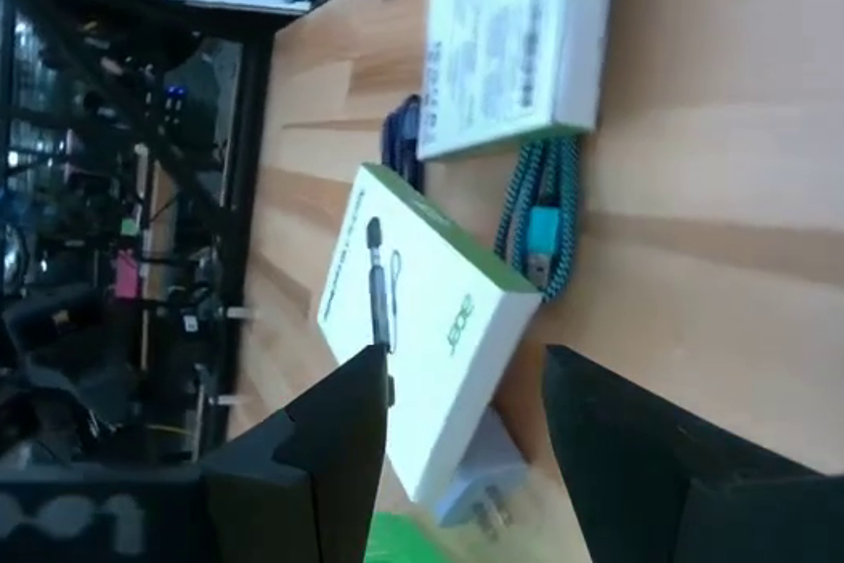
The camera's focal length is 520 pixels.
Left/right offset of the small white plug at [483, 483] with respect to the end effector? 1.3 cm right
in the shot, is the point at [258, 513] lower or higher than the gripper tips lower
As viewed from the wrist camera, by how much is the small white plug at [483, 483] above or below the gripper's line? 8.3 cm down
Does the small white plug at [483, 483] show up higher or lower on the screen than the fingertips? lower
